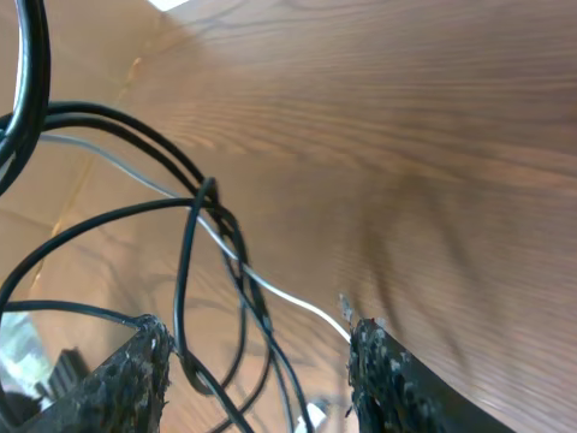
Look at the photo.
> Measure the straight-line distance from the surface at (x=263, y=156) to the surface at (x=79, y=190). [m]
0.624 meters
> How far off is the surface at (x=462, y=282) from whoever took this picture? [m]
0.285 meters
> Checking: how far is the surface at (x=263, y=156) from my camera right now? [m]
0.479 meters
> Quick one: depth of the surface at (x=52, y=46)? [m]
0.808 meters
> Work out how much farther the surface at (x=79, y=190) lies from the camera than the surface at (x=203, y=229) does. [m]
0.384 meters
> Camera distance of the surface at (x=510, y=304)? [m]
0.262 meters
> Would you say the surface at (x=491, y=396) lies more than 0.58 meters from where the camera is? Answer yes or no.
no
